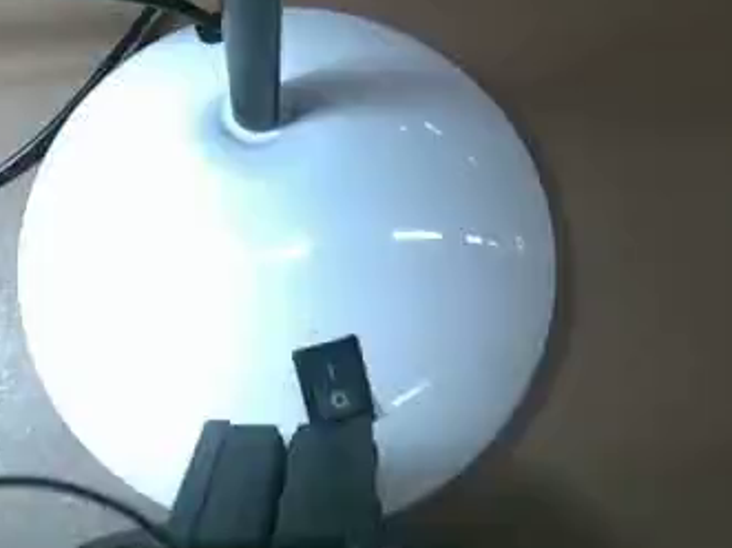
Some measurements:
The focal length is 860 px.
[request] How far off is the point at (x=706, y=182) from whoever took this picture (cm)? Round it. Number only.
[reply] 25
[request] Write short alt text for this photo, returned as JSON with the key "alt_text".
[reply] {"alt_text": "Dark gripper fingers beside a black rocker switch on a round, glossy white base with a grey pole"}
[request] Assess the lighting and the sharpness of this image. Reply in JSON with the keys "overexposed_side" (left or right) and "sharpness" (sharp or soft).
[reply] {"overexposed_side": "left", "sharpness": "soft"}
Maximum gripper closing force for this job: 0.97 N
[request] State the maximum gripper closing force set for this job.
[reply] 0.97 N
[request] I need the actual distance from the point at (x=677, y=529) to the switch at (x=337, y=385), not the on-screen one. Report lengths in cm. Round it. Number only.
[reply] 10
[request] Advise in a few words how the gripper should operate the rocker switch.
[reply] Press one end gently, without scratching the base.
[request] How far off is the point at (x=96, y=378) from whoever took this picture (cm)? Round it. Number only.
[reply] 22
